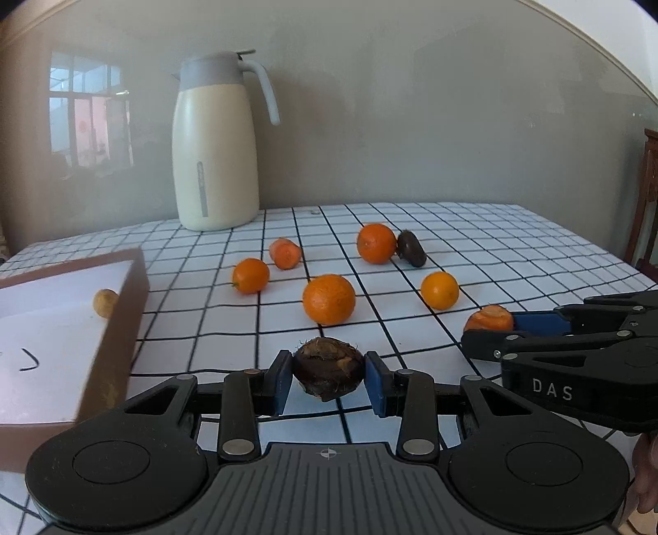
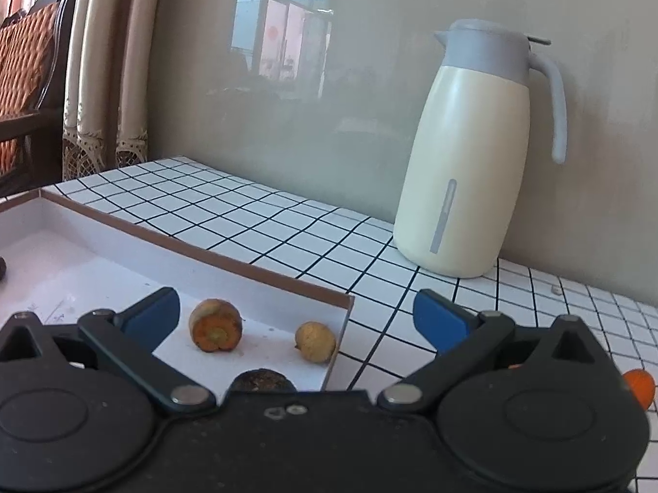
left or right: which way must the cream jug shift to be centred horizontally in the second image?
left

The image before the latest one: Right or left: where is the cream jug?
left

